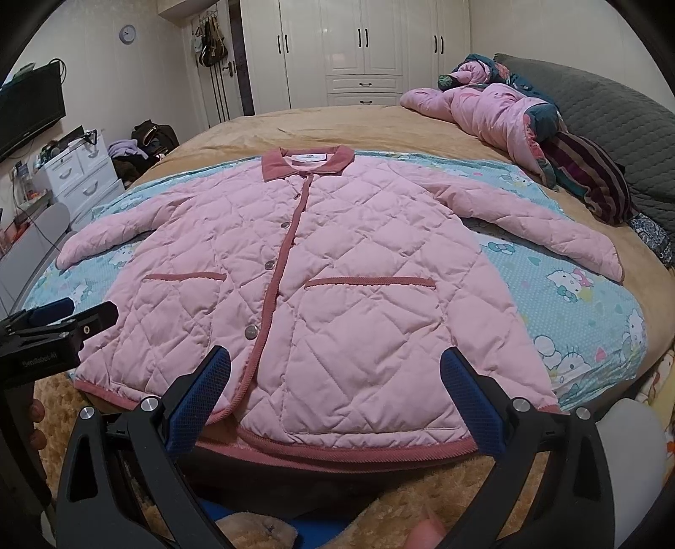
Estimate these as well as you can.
Input: please estimate depth for the spot at pixel x=163, y=273
Output: 11.8 inches.
Input: Need to know if the spot at pixel x=133, y=251 is further from the camera than the spot at pixel x=205, y=101.
Output: No.
Input: From where the camera sits, does the spot at pixel x=178, y=115 lie nearer than the spot at pixel x=465, y=171?
Output: No.
Input: In this image, which is closer: the spot at pixel x=247, y=99 or the spot at pixel x=510, y=143?
Output: The spot at pixel x=510, y=143.
Input: The spot at pixel x=163, y=273 and the spot at pixel x=510, y=143: distance?
Output: 38.6 inches.
